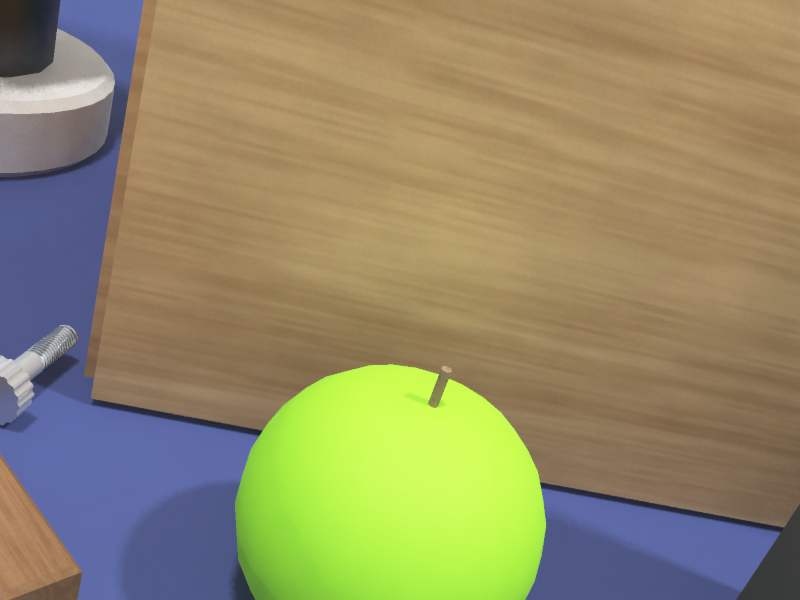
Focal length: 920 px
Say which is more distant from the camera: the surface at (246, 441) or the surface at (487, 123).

the surface at (246, 441)

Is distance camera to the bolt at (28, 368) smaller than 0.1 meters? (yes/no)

no

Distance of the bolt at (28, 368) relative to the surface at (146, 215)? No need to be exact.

0.06 meters

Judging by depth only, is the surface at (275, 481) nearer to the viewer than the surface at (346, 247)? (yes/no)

yes

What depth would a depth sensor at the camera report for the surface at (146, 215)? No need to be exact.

0.26 meters

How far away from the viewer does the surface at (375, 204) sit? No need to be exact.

0.26 meters

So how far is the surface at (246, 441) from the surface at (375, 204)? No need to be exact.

0.09 meters

